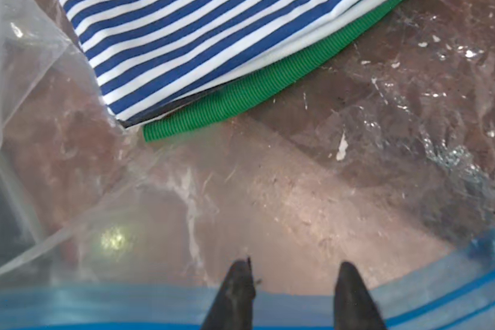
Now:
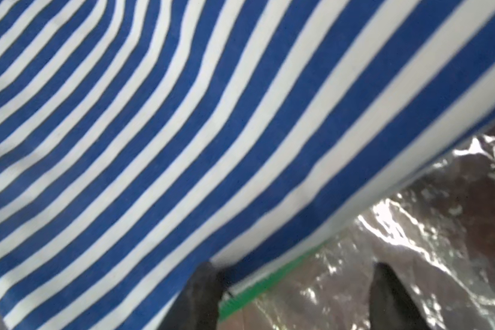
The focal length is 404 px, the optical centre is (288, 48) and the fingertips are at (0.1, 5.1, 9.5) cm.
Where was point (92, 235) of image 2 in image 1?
[173, 18]
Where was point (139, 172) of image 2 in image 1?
out of view
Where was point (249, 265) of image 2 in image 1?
[281, 32]
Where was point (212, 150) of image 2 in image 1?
out of view
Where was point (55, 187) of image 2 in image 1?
out of view
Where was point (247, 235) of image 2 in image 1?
[284, 17]
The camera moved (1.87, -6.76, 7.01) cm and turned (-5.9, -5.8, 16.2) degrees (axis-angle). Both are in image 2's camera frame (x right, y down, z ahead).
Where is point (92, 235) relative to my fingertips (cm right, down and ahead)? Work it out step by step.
Same point in image 1: (173, 18)
Lens distortion: small
With the camera's turn undone = (173, 18) rotated by (5.9, 5.8, -16.2) degrees = (205, 5)
Parallax in y = 5 - 235 = -230 px
Pixels from centre = 5 - 48 = -43 px
Depth = (focal length * move down - pixels from centre * move ahead) / parallax = (404 * (-6.76) - (-43) * 7.01) / (-230) = (-2731.04 - (-301.43)) / (-230) = -2429.61 / (-230) = 10.6 cm
Right of the camera: about -5.1 cm
Down from the camera: about 4.6 cm
Offset = (right, down, depth) - fingertips = (-5.1, 4.6, 10.6) - (0.1, 5.1, 9.5) = (-5.2, -0.5, 1.1) cm
Would closing now pinch that exact spot? no
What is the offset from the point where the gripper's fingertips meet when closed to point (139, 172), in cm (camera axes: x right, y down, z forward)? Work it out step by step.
Same point in image 1: out of view, so can't triangulate
Depth: about 11.0 cm
Right of the camera: about -4.1 cm
Down from the camera: about 3.1 cm
Offset = (right, down, depth) - fingertips = (-4.1, 3.1, 11.0) - (0.1, 5.1, 9.5) = (-4.2, -2.0, 1.5) cm
Would closing now pinch that exact spot? no
